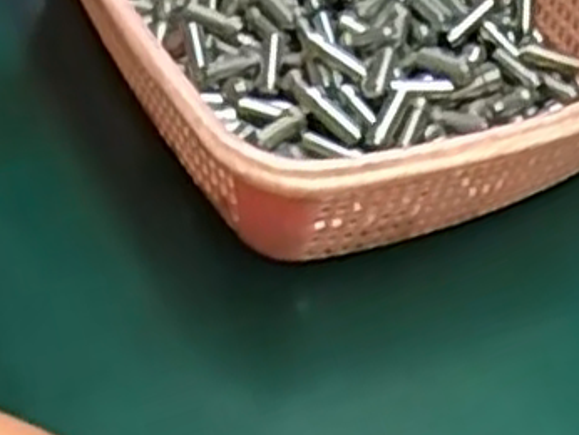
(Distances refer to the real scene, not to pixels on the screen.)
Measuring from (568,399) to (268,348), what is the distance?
0.347 ft

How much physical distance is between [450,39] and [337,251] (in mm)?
123

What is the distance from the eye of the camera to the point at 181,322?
409 mm

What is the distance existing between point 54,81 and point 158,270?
0.363ft

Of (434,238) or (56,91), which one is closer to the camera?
(434,238)

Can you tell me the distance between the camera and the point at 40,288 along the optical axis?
413mm

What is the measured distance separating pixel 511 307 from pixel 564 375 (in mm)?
32

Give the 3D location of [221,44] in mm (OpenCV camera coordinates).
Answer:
(-29, -73, 468)

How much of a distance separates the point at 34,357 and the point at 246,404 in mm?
76

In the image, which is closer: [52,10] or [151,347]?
[151,347]

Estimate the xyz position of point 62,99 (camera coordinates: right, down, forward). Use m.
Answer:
(-0.094, -0.049, 0.467)

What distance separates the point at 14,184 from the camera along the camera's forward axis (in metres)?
0.435

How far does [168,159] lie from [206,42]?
0.056m

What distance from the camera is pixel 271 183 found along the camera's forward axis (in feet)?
1.143

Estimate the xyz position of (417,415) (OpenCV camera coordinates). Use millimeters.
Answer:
(44, 67, 382)

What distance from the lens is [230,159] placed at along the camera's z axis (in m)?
0.352

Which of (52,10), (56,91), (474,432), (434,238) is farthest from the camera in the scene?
(52,10)

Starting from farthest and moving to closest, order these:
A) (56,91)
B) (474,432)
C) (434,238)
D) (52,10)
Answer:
1. (52,10)
2. (56,91)
3. (434,238)
4. (474,432)

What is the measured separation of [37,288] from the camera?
413mm

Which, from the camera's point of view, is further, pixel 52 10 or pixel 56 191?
pixel 52 10

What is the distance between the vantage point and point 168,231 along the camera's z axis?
42.7cm

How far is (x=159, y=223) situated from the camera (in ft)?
1.409

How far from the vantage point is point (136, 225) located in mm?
429
